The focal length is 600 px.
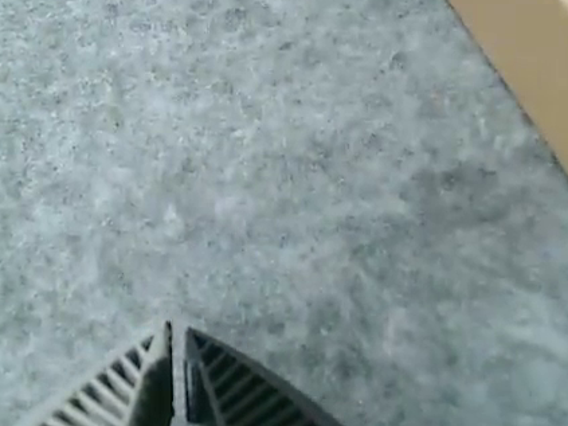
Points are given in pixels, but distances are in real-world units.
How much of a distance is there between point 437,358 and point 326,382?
3.0 cm

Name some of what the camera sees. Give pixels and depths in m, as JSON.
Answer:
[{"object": "grey mat", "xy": [77, 120], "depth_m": 0.200}]

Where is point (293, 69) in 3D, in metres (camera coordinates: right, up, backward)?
(0.003, 0.049, -0.210)

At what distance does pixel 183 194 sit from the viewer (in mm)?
188

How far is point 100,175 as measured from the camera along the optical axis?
191 mm

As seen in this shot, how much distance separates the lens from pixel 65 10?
22.4 cm

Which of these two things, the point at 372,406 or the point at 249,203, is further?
the point at 249,203

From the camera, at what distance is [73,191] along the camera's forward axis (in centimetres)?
18.8

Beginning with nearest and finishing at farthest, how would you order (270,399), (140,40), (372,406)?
1. (270,399)
2. (372,406)
3. (140,40)

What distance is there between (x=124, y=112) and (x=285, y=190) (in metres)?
0.062

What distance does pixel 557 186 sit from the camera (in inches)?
7.44

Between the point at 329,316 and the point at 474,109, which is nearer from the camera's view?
the point at 329,316

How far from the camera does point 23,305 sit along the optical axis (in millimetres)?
172

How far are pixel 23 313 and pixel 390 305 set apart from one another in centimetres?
10.6

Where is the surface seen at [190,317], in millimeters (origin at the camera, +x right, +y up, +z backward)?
(-27, -30, -170)

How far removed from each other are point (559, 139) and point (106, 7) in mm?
160

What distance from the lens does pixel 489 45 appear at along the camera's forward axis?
0.680 feet

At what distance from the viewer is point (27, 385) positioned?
162mm
